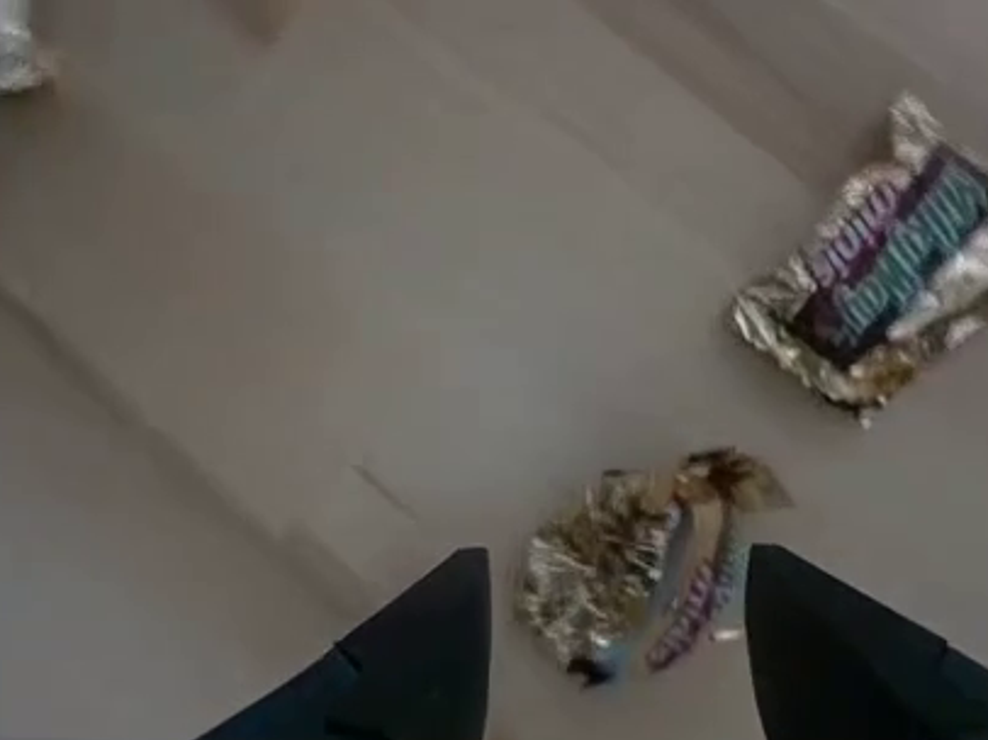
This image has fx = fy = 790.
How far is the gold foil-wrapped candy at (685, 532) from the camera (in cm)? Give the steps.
Physical size ≈ 4.9 cm
Edge pixels: (548, 647), (764, 466)
Size in pixels = √((764 − 548)² + (647 − 466)²) = 282 px
Depth = focal length × physical size ÷ size in pixels = 790 × 4.9 ÷ 282 = 13.7 cm
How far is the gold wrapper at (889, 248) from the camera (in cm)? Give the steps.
Physical size ≈ 3.1 cm
Edge pixels: (838, 206), (983, 325)
Size in pixels = √((983 − 838)² + (325 − 206)²) = 188 px
Depth = focal length × physical size ÷ size in pixels = 790 × 3.1 ÷ 188 = 13.0 cm
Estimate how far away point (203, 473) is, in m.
0.154
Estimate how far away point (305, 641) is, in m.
0.150
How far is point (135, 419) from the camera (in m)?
0.156
